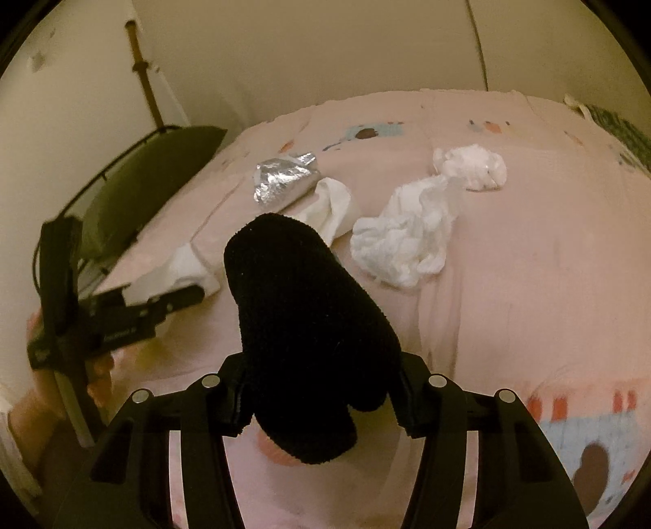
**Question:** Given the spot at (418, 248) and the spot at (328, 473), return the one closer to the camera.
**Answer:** the spot at (328, 473)

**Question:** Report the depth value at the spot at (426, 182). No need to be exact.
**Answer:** 174 millimeters

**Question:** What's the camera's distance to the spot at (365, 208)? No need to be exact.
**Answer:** 251 millimeters

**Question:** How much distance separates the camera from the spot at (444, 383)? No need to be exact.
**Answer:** 72 millimeters

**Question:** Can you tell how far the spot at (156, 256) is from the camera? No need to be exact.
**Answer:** 365 millimeters

